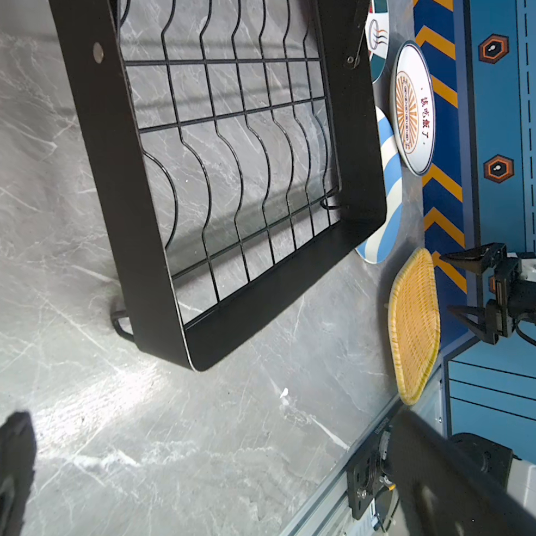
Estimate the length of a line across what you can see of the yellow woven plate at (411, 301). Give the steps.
Physical size: about 21.7 cm
Opposite edges: (409, 258), (419, 396)
Size in the image = sqrt((419 - 409)^2 + (396 - 258)^2) = 138 px
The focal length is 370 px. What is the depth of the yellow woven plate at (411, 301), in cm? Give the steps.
Distance = focal length * physical size / size in the image = 370 * 21.7 / 138 = 58.2 cm
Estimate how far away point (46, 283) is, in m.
0.207
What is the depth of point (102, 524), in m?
0.229
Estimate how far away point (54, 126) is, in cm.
21.1
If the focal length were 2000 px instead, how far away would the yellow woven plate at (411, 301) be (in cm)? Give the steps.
Distance = focal length * physical size / size in the image = 2000 * 21.7 / 138 = 314.5 cm
